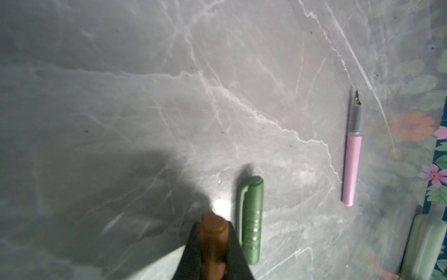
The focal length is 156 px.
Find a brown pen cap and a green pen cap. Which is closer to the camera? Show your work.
Brown pen cap: at (212, 224), depth ≈ 7.3 cm
Green pen cap: at (249, 218), depth ≈ 10.5 cm
Compare the depths: 7.3 < 10.5
Answer: brown pen cap
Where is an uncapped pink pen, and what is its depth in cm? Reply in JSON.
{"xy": [351, 155], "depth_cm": 17.1}
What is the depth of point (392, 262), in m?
0.36
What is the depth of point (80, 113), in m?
0.06
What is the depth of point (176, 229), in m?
0.09
